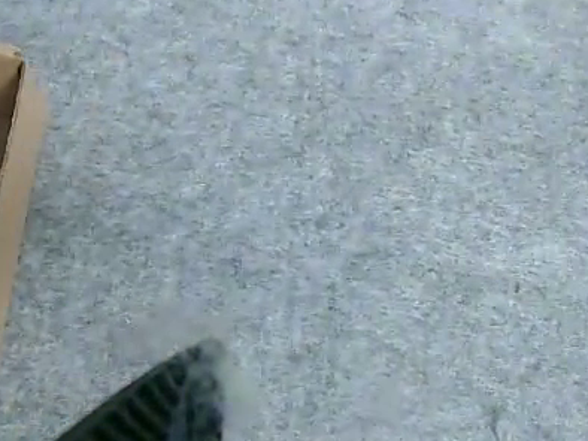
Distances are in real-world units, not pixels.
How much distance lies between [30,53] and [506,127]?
23.8cm

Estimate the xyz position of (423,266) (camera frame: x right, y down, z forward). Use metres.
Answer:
(0.060, 0.022, 0.314)

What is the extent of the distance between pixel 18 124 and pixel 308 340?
0.150 meters

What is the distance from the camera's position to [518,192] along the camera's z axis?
0.336m

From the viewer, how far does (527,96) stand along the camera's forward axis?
35.6 centimetres

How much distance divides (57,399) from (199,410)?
0.183 meters

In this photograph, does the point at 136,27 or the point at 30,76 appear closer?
the point at 30,76

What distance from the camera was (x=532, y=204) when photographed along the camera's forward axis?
0.335m

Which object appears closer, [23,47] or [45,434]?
[45,434]

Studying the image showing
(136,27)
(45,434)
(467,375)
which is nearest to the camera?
(45,434)

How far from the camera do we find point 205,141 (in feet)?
1.047

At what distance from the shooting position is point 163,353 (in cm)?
28.2

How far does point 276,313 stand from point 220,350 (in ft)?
0.098

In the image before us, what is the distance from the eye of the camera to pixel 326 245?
0.310 m

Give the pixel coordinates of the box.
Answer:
(3, 236)

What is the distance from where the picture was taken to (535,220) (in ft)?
1.088

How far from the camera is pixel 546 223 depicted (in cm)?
33.2

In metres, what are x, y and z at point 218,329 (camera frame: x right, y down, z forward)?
(-0.033, 0.047, 0.289)
